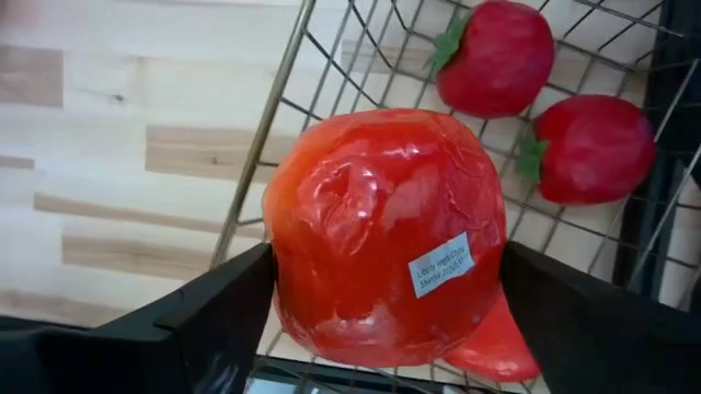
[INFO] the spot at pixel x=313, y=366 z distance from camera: 0.284 m
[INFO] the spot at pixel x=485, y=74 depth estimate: 0.198 m
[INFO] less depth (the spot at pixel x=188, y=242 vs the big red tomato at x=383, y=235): the big red tomato at x=383, y=235
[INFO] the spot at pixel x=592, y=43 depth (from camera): 0.243 m
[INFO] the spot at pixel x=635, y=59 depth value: 0.240 m
